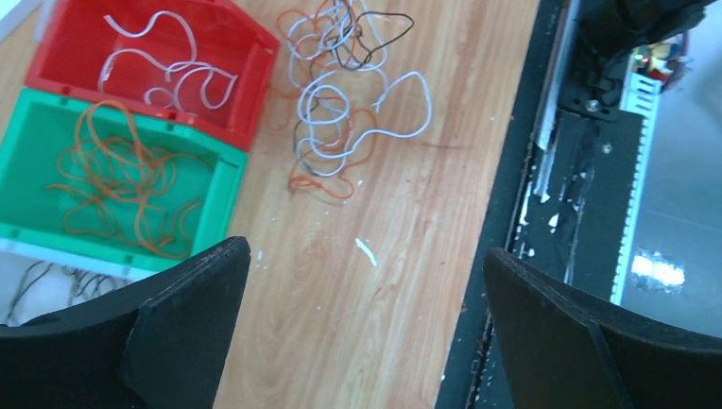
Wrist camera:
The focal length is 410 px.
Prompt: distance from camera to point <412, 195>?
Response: Roughly 43.0 cm

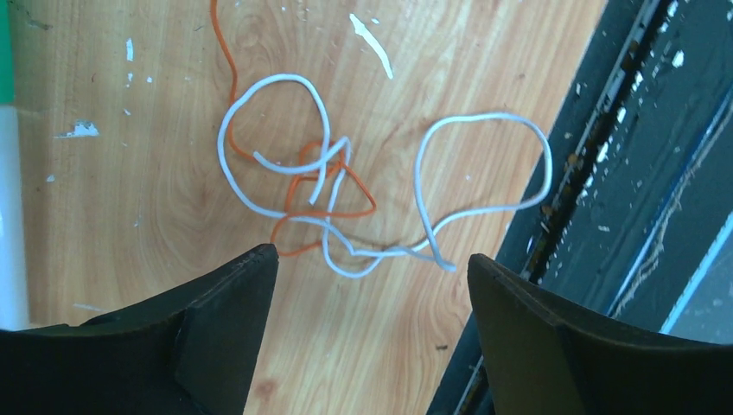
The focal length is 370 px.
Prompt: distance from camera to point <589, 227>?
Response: Roughly 23.8 cm

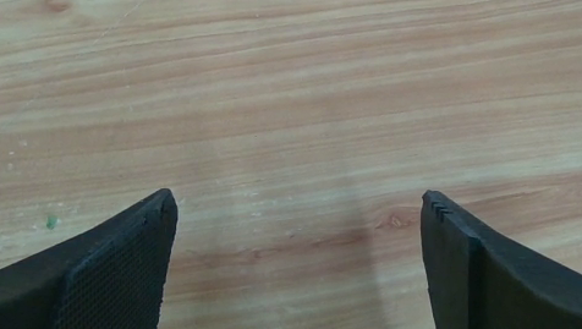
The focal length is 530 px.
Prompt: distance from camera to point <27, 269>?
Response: Roughly 9.2 cm

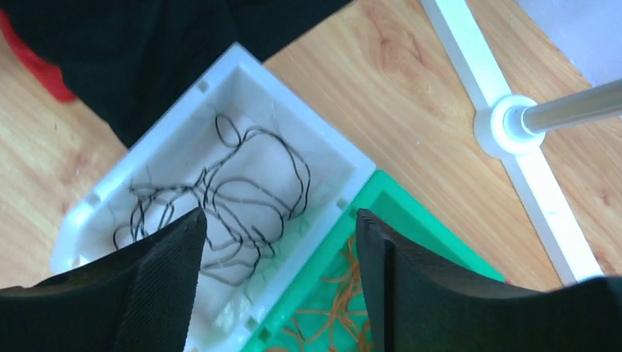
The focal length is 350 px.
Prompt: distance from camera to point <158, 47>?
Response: Roughly 25.1 cm

